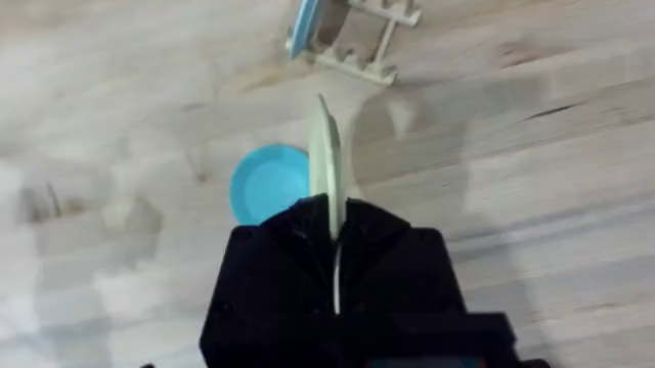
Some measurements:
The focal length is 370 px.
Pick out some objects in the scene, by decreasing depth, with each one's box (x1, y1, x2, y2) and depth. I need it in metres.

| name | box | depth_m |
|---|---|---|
| blue plate | [230, 145, 309, 225] | 0.442 |
| blue plate | [289, 0, 322, 58] | 0.320 |

